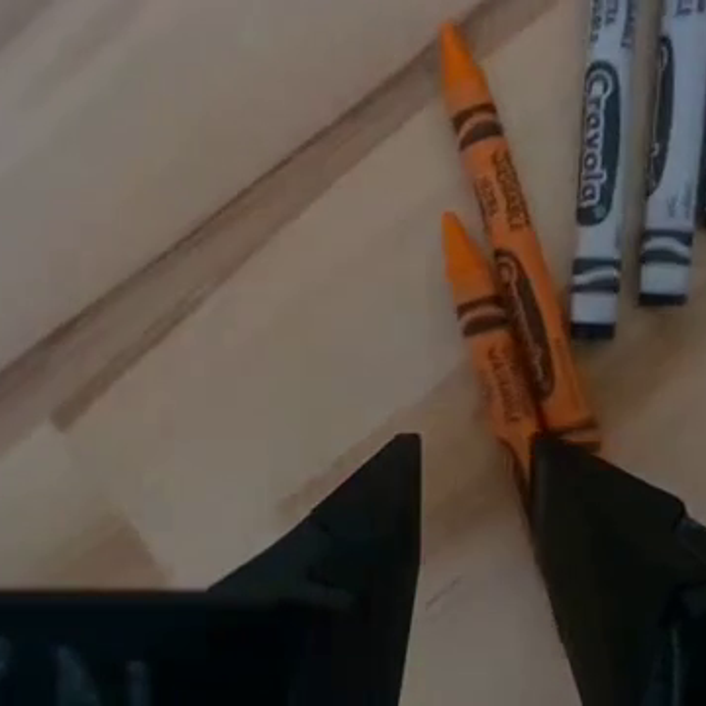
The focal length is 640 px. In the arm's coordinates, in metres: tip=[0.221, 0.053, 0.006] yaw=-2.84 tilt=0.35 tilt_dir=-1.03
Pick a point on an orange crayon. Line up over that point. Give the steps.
Orange crayon: pixel (528, 291)
Going straight down, the gripper lands at: (488, 451)
Gap right in the image ≈ 0.008 m
Gap up in the image ≈ 0.032 m
Image right, in the arm's axes = (cos(yaw), sin(yaw)) = (cos(-2.84), sin(-2.84)) = (-0.955, -0.297)
Image up, in the arm's axes = (-sin(yaw), cos(yaw)) = (0.297, -0.955)
Move = gap right × image right + gap up × image up = 0.008 × (-0.955, -0.297) + 0.032 × (0.297, -0.955) = (0.002, -0.033) m
Target = tip + move = (0.221, 0.053) + (0.002, -0.033) = (0.223, 0.020) m
Length of the move = √(0.002² + (-0.033)²) = 0.033 m
Lined up already (within 0.02 m)? 0.033 ≥ 0.02, so no
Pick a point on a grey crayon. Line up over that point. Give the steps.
Grey crayon: pixel (685, 48)
Going straight down, the gripper lands at: (488, 451)
Gap right in the image ≈ 0.037 m
Gap up in the image ≈ 0.076 m
Image right, in the arm's axes = (cos(yaw), sin(yaw)) = (cos(-2.84), sin(-2.84)) = (-0.955, -0.297)
Image up, in the arm's axes = (-sin(yaw), cos(yaw)) = (0.297, -0.955)
Move = gap right × image right + gap up × image up = 0.037 × (-0.955, -0.297) + 0.076 × (0.297, -0.955) = (-0.013, -0.084) m
Target = tip + move = (0.221, 0.053) + (-0.013, -0.084) = (0.208, -0.031) m
Length of the move = √((-0.013)² + (-0.084)²) = 0.085 m
Lined up already (within 0.02 m)? 0.085 ≥ 0.02, so no
